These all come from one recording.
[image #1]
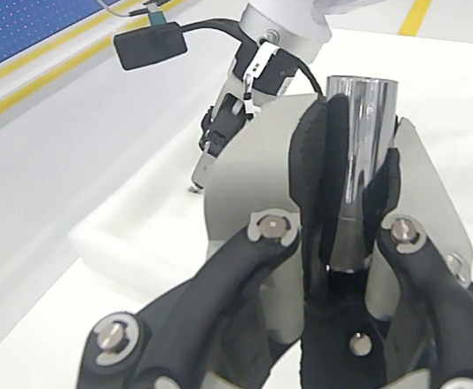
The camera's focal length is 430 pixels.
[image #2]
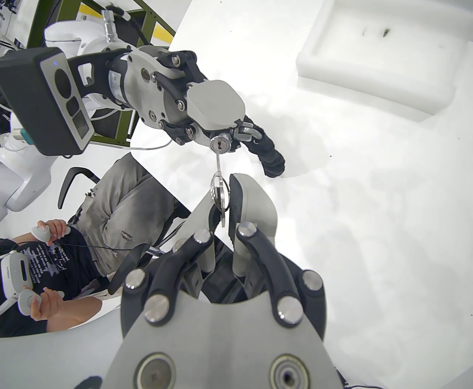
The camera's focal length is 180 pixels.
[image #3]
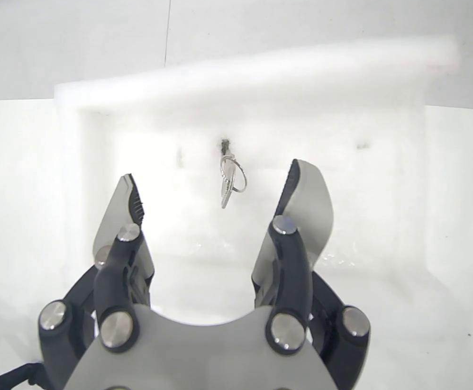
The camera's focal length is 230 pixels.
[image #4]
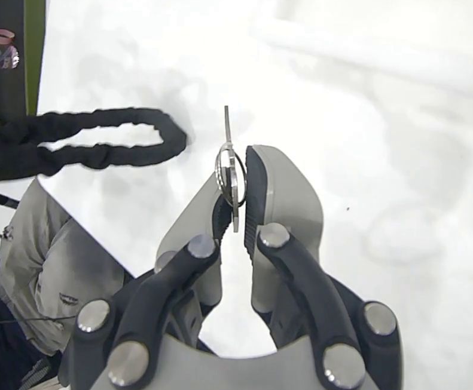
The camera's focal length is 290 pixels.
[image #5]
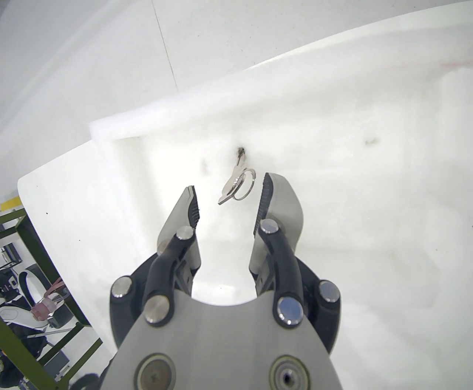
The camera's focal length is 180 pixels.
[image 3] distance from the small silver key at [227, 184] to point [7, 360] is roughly 0.4 metres
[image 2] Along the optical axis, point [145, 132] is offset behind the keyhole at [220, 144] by 0.4 metres.
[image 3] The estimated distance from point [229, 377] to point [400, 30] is 1.0 metres.
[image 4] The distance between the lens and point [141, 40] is 0.4 metres.
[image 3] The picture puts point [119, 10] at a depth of 0.8 metres.
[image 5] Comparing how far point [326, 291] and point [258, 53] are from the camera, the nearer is point [326, 291].
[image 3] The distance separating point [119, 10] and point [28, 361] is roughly 1.1 metres.
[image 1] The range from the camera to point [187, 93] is 1.9 metres.
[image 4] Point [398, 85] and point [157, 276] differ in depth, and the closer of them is point [157, 276].
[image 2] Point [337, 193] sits 0.3 metres from the camera.
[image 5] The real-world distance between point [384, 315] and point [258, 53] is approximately 0.8 metres.
